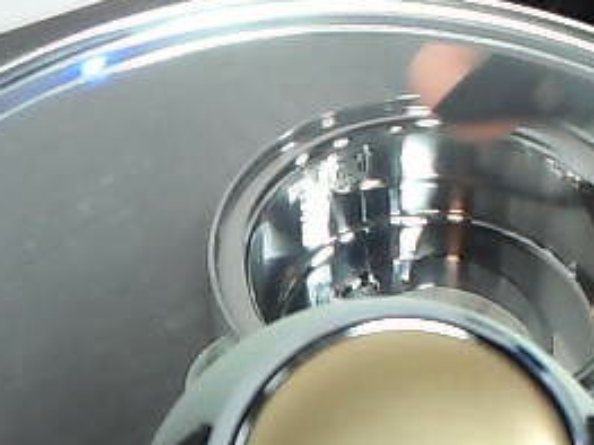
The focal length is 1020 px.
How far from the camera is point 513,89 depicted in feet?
0.710

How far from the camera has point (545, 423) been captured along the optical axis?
108 millimetres

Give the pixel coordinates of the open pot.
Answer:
[342,236]

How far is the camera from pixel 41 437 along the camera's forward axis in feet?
1.986

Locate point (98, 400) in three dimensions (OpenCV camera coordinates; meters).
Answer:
(-0.116, 0.105, 0.617)

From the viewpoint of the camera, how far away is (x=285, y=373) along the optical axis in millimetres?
111

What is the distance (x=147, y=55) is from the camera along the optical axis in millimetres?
207

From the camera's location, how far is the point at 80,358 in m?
0.638

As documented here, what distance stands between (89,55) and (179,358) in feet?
1.468

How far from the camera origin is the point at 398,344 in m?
0.112

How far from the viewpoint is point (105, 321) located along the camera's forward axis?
654 mm

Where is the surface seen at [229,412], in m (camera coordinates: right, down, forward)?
(-0.007, 0.021, 0.114)

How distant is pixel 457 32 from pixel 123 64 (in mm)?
68
